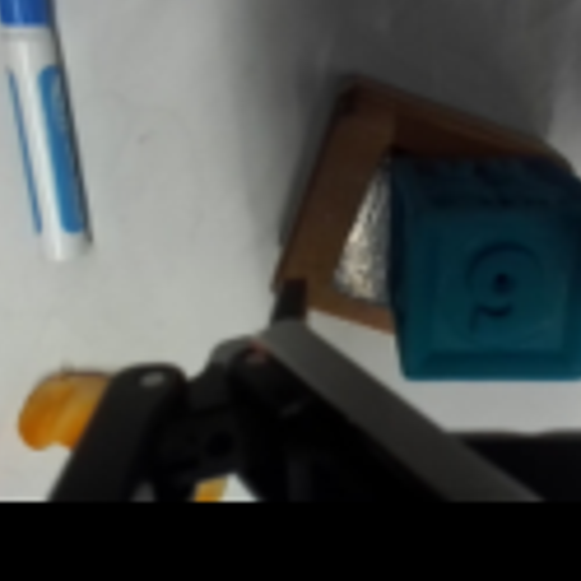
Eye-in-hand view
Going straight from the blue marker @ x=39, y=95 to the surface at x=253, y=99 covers 8.0 cm.
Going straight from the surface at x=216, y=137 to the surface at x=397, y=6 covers 8.9 cm.
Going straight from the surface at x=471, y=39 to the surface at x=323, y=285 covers 11.1 cm.
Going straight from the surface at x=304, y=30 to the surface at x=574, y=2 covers 10.3 cm.
